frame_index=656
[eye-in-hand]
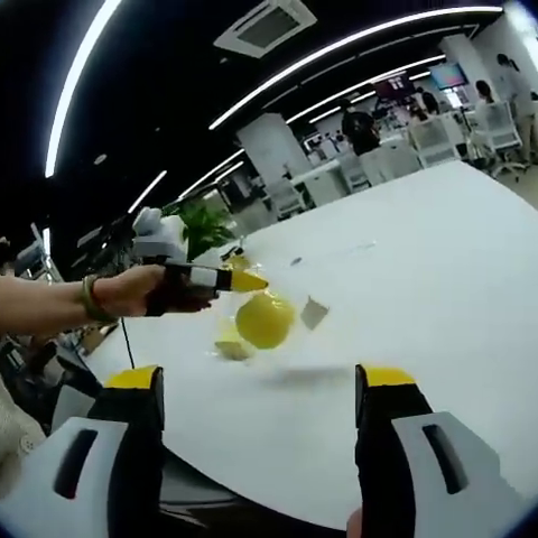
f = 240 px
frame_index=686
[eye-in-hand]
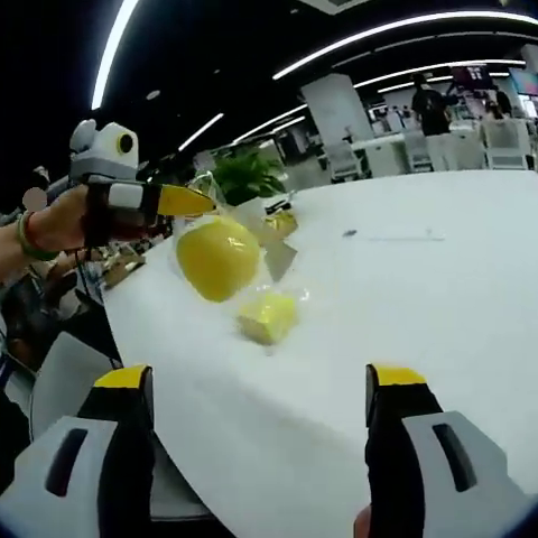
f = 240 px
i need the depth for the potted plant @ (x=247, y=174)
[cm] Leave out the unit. 82.9
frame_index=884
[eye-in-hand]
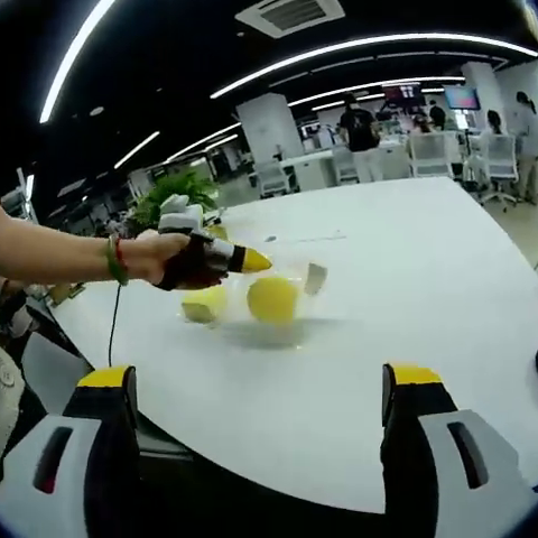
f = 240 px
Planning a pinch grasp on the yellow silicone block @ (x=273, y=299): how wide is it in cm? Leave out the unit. 7.6
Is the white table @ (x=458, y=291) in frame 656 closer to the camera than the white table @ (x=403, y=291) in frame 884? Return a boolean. true
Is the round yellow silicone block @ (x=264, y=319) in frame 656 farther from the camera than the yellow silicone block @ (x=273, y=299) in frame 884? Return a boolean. false
